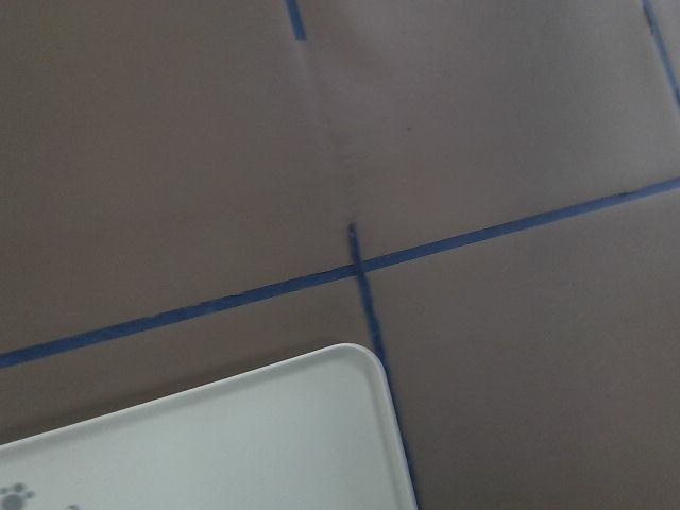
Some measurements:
> With the spot at <192, 443> as zero, what's the depth of the spot at <478, 17>? I need it in centimeters.
11.2
> Tell me the distance from the viewpoint to the spot at <6, 437>. I need it in centimeters.
34.6
> Tell me the depth offset from the spot at <192, 412> to the spot at <415, 39>. I need it in centimeters.
9.1
> I want to know how far the spot at <478, 17> is from the spot at <371, 390>. I need it in centimeters.
36.9
> In this image, is the spot at <371, 390> over 30 centimeters away from the camera? Write 1 for yes and 0 for no.
1
> how far away is the spot at <189, 37> from the camera in this shot
I need it in centimeters.
42.0
